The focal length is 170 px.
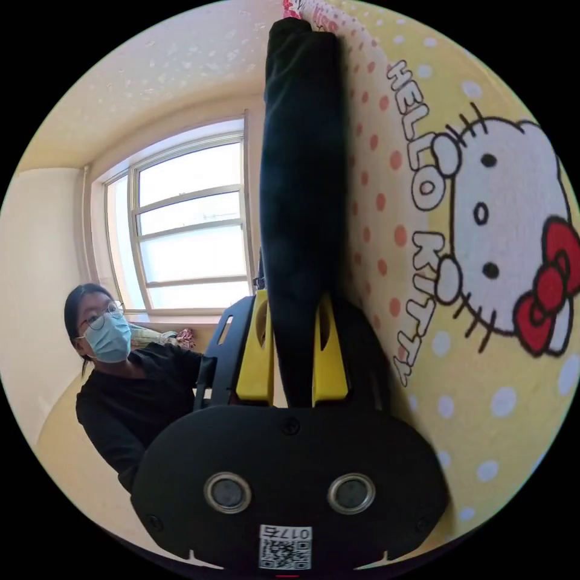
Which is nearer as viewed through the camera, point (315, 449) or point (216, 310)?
point (315, 449)

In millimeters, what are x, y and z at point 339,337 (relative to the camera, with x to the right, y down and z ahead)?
(24, 20, 81)

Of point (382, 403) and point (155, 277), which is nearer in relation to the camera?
point (382, 403)

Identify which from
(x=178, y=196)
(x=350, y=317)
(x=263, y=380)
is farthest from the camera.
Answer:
(x=178, y=196)

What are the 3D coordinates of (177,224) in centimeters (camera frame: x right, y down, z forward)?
(-100.2, -64.8, 122.3)

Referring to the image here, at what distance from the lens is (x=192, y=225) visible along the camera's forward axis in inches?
48.44

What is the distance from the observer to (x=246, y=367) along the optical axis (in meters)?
0.07

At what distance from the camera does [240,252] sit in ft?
4.41

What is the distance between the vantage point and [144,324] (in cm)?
136.2

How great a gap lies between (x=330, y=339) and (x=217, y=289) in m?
1.51

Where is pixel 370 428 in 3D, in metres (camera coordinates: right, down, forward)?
(0.026, 0.043, 0.042)

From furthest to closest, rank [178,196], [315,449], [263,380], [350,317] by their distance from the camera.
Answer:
[178,196] > [350,317] > [263,380] > [315,449]

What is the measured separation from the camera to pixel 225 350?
0.08 m

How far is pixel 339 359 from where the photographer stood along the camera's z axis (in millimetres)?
71

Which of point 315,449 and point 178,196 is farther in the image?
point 178,196

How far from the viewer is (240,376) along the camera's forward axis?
0.215ft

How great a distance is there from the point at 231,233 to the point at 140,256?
1051mm

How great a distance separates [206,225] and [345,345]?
4.951 ft

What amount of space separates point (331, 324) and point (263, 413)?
5.5cm

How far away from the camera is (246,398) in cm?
5.9

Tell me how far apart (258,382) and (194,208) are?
1.59 m

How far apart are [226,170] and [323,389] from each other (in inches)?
62.25

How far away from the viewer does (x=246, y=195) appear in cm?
102.3
